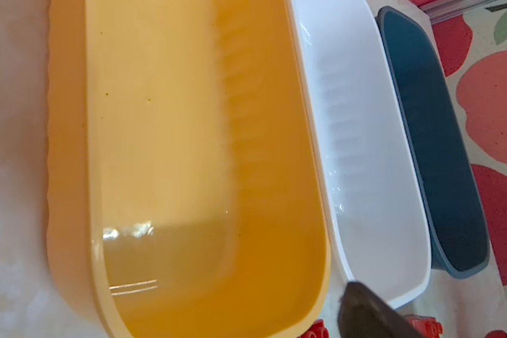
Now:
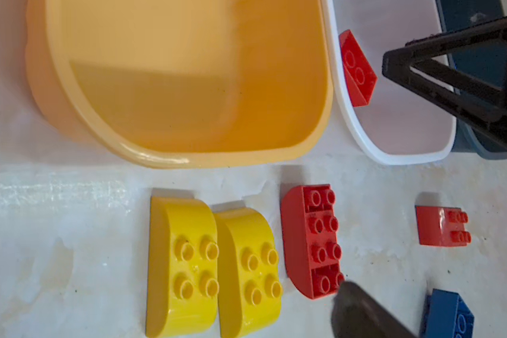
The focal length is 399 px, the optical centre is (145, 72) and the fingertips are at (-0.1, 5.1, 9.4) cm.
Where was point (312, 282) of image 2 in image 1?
out of view
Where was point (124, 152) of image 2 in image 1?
out of view
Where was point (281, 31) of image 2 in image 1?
[278, 181]
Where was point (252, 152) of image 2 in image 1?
out of view
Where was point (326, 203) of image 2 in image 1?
out of view
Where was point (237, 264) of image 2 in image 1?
out of view
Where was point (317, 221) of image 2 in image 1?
out of view
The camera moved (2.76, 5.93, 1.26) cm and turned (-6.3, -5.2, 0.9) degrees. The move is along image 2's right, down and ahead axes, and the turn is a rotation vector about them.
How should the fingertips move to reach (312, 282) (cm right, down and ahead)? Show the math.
In image 1: out of view, so can't triangulate
Depth ~ 24.8 cm
Right of the camera ~ 10.4 cm
Down from the camera ~ 12.2 cm
Offset = (right, down, depth) - fingertips = (10.4, 12.2, 24.8) - (-0.1, 5.1, 9.4) = (10.5, 7.1, 15.4) cm
Between the fingers? no
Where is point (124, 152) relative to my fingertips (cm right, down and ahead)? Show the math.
In image 1: out of view, so can't triangulate
Depth ~ 13.9 cm
Right of the camera ~ -0.7 cm
Down from the camera ~ 2.6 cm
Offset = (right, down, depth) - fingertips = (-0.7, 2.6, 13.9) - (-0.1, 5.1, 9.4) = (-0.6, -2.5, 4.5) cm
Between the fingers? no
